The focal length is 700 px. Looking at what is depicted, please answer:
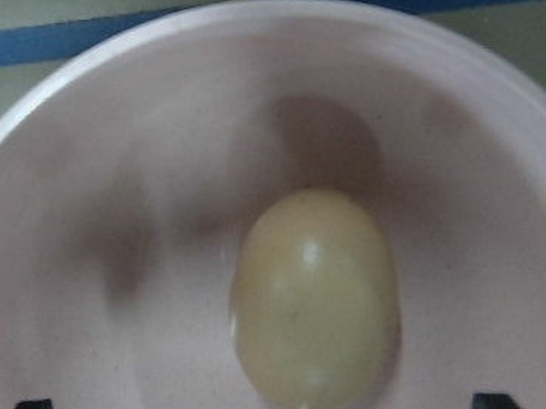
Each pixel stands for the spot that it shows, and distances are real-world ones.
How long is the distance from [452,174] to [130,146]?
0.079 meters

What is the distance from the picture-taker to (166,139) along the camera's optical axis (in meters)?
0.179

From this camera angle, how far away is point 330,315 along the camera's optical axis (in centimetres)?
17.2

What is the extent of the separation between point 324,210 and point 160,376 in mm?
69

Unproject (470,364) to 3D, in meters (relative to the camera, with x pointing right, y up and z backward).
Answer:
(0.050, -0.041, -0.190)

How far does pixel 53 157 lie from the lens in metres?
0.151

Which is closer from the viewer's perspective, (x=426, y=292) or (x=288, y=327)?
(x=288, y=327)

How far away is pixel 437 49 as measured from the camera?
13.1 cm

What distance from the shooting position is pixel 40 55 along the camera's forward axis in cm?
18.7

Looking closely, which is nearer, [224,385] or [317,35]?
[317,35]

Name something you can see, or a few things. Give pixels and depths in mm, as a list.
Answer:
- egg [317,304]: 172 mm

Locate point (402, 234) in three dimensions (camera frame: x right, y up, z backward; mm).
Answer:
(35, -8, -195)

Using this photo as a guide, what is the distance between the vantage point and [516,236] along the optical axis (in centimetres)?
17.0

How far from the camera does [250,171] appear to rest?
19.1 centimetres

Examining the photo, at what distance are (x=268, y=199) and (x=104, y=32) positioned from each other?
0.065m

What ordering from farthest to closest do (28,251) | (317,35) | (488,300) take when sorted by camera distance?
(488,300)
(28,251)
(317,35)

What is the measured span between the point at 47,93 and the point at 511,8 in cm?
13.6

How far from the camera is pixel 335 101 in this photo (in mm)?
176
